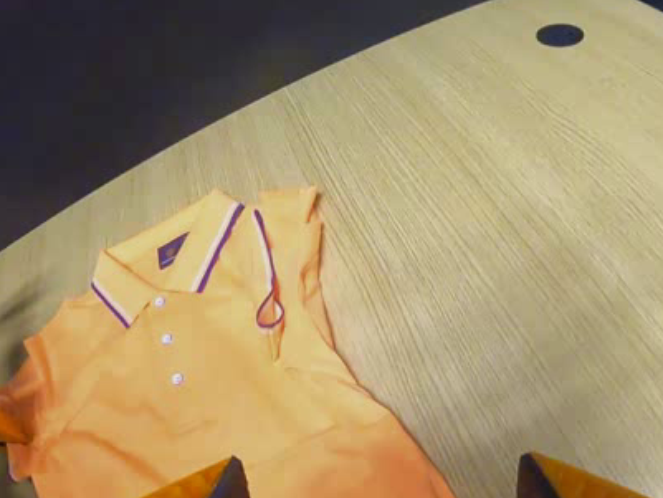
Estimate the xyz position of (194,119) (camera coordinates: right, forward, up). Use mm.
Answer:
(-169, 616, 178)

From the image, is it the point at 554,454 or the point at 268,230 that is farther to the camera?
the point at 268,230

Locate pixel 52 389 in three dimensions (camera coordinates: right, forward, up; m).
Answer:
(-0.269, 0.440, -0.151)

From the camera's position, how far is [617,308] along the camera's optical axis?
0.311 meters

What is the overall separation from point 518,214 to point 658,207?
0.112 meters

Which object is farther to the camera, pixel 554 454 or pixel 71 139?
pixel 71 139

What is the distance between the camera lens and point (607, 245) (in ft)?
1.126

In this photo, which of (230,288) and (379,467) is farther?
(230,288)

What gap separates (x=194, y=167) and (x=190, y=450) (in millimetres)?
363

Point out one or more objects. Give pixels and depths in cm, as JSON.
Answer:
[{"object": "sleeve", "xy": [35, 411], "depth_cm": 43.2}, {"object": "collar", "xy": [164, 258], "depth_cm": 49.8}]

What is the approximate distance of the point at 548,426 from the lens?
28.3 cm

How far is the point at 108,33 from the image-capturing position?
1.547 feet

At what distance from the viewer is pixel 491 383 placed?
314 mm

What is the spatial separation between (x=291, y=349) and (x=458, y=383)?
0.396 ft

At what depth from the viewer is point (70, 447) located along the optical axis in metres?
0.379

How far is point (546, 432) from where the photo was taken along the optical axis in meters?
0.280

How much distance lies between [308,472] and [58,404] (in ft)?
0.864

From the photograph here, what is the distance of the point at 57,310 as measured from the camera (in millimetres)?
521
